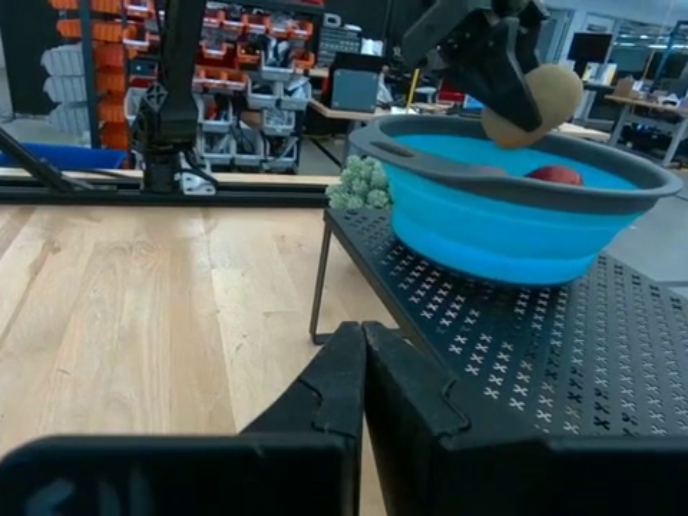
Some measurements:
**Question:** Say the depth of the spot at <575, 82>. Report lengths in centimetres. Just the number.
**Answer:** 34.5

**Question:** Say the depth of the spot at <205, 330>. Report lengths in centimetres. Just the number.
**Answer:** 44.5

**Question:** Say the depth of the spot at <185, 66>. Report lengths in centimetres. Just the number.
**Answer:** 61.4

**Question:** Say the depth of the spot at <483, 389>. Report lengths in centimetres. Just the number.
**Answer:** 21.5

